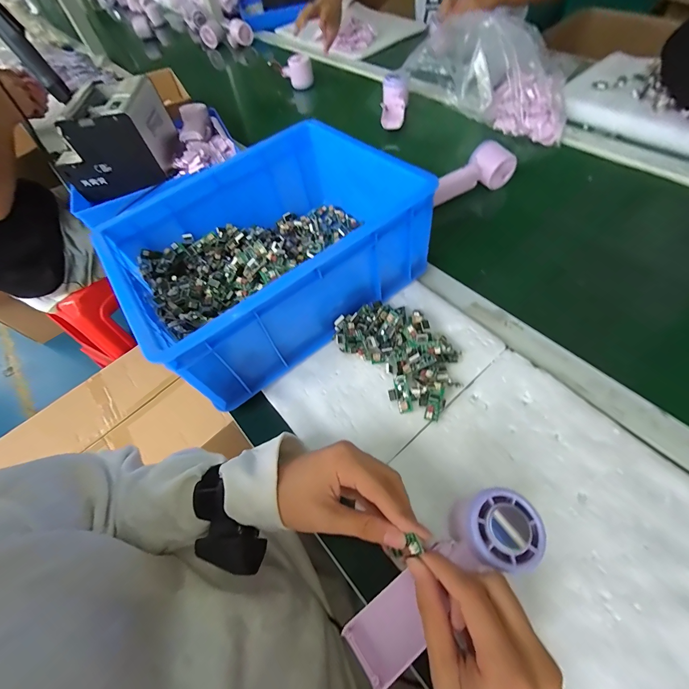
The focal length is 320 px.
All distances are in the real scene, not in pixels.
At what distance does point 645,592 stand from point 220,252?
555 mm

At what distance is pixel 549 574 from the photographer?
0.271 metres

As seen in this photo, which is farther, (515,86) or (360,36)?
(360,36)

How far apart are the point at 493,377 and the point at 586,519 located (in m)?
0.148

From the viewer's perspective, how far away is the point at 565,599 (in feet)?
0.858

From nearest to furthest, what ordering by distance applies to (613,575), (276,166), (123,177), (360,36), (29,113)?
(613,575) < (276,166) < (123,177) < (29,113) < (360,36)

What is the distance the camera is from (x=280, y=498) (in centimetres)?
26.6

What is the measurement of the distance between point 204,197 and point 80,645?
45.4 cm

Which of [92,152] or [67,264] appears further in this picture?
[67,264]

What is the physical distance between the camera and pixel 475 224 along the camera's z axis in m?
0.574

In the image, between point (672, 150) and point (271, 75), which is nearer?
point (672, 150)

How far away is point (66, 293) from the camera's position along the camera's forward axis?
0.871m

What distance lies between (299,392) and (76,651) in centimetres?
24.8

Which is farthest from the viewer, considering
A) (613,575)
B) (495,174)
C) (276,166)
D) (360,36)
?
(360,36)

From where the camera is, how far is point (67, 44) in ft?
3.699

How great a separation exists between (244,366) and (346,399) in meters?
0.118

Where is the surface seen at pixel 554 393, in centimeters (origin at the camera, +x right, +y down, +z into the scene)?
(22.4, 5.2, 34.6)

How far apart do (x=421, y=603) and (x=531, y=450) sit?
176 millimetres

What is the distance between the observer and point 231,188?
45.4 centimetres

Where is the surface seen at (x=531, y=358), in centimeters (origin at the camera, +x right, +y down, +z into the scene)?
(21.6, 1.6, 37.3)

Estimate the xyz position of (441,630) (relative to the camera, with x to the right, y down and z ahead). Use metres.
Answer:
(0.065, 0.191, 0.216)

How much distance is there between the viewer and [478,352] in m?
0.378

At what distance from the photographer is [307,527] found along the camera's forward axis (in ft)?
0.865
